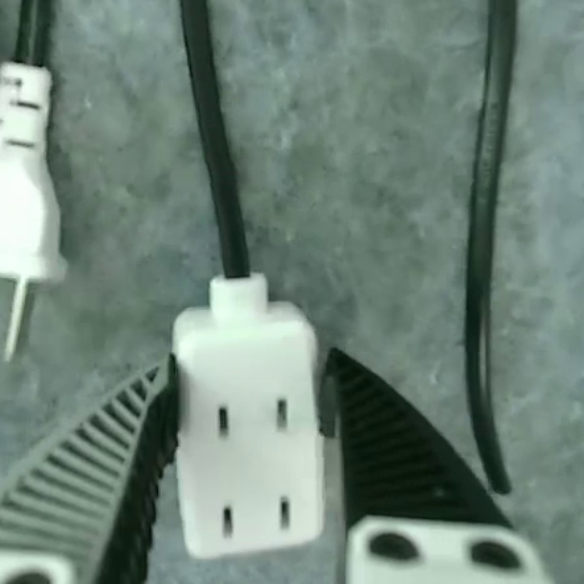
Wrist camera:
1. Guess the length of the white outlet socket.
a) 36 mm
b) 15 mm
c) 23 mm
d) 55 mm
d
2. Give me the range from the camera to the white outlet socket.
a) 209 mm
b) 116 mm
c) 377 mm
d) 679 mm
b
3. Can I get the width of the white outlet socket?
a) 27 mm
b) 13 mm
a
